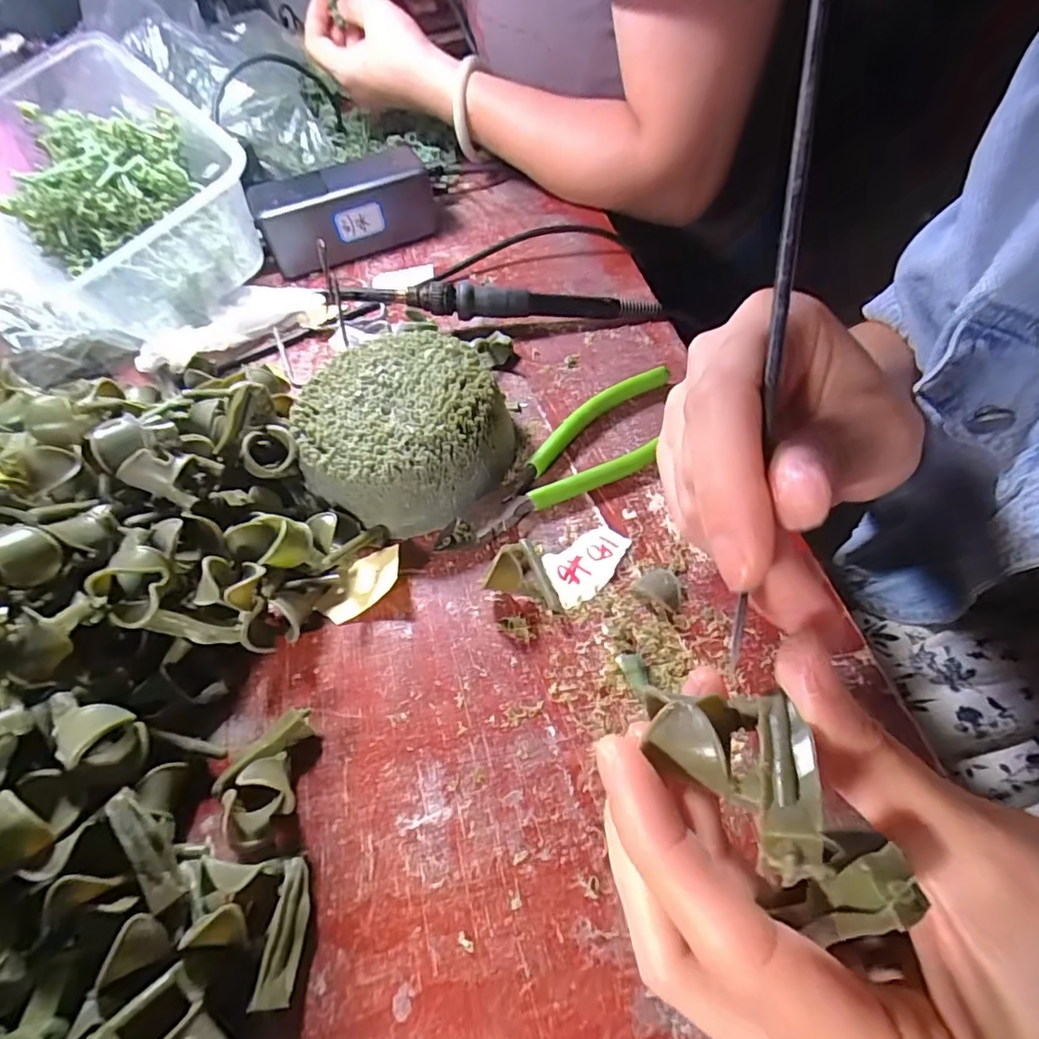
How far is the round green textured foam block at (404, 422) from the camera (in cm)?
27.7
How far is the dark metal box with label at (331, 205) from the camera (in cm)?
41.1
